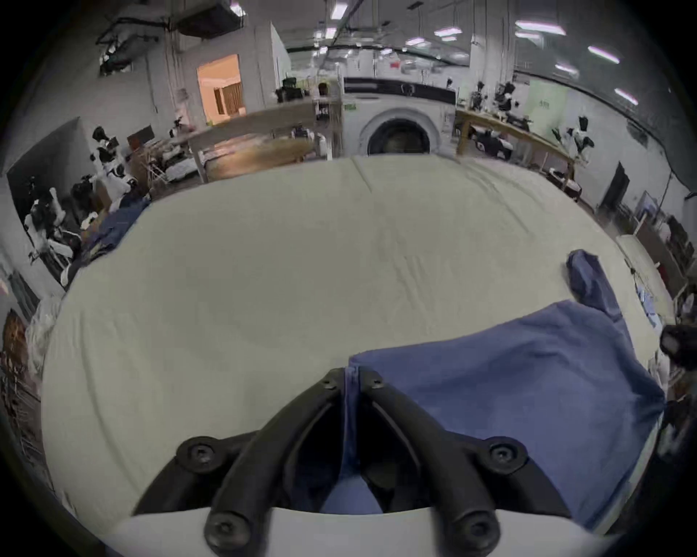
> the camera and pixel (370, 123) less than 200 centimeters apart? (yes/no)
yes
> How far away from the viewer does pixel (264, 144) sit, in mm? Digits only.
1293
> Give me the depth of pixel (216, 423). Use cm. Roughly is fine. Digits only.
14
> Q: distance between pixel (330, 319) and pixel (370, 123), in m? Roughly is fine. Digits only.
0.96
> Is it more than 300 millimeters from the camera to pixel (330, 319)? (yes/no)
no
